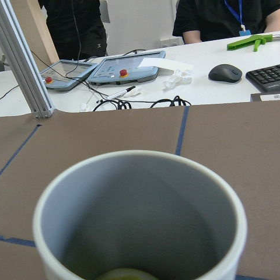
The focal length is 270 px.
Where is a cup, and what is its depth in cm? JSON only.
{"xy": [137, 224], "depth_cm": 18.5}
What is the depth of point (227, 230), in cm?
13.3
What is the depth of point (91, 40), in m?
1.566
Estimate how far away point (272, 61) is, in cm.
90.9
